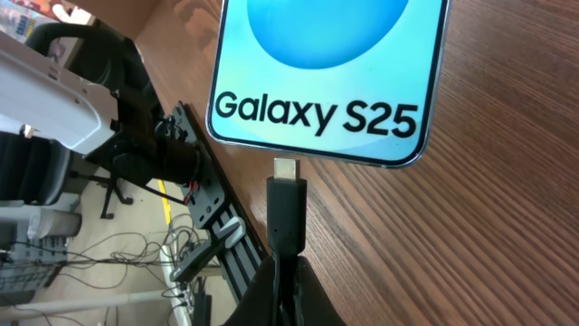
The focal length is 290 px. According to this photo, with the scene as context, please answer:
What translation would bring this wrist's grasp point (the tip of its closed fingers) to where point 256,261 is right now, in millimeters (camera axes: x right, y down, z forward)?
(-34, 78, 238)

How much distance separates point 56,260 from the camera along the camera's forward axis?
231.8cm

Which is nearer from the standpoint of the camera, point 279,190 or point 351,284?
point 279,190

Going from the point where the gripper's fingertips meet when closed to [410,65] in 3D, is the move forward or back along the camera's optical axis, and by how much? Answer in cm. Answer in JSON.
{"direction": "back", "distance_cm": 1.8}

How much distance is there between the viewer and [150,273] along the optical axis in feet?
5.474

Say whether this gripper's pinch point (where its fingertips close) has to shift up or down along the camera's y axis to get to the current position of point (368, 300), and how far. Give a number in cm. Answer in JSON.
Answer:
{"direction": "down", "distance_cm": 9.1}

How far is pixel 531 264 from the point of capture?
0.207 meters

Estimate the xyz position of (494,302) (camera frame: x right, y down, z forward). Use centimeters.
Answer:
(15.3, 10.3, 21.4)

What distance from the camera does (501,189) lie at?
22.7cm

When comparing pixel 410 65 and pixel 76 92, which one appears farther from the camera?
pixel 76 92

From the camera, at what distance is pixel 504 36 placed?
0.822 ft

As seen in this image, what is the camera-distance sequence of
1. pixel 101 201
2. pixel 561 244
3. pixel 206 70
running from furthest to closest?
pixel 101 201 > pixel 206 70 > pixel 561 244

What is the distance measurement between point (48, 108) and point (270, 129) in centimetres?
27.4

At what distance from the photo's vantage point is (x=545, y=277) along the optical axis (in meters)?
0.201

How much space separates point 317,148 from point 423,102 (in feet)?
0.099

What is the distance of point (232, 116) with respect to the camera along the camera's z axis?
9.5cm

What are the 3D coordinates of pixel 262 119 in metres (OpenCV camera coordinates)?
(-0.007, -0.013, 0.091)

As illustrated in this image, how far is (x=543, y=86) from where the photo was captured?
0.743 ft

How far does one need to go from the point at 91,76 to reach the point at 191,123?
1380 millimetres

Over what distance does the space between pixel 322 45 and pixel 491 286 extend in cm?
23.2

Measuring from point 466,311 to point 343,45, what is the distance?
237 mm

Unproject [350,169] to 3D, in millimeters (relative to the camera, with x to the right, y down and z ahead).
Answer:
(67, 8, 308)

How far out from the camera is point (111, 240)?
80.63 inches

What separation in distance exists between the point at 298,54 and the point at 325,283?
10.31 inches

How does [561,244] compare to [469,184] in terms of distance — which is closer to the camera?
[561,244]

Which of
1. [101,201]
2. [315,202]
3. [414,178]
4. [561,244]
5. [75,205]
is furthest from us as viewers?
[75,205]

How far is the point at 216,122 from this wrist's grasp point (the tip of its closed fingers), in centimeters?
5.3
